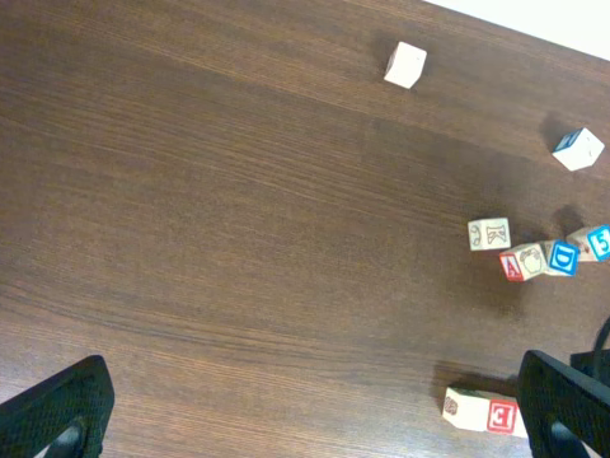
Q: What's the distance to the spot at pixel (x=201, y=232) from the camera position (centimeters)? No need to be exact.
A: about 40 centimeters
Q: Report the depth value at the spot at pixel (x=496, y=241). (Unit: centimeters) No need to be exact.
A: about 41 centimeters
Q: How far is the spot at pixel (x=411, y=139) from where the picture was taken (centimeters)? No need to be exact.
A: about 44 centimeters
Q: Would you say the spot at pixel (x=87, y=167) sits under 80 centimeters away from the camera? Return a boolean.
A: true
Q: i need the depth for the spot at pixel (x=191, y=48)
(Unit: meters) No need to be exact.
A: about 0.42 meters
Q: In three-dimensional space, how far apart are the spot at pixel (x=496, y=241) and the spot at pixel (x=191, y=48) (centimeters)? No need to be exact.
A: about 36 centimeters
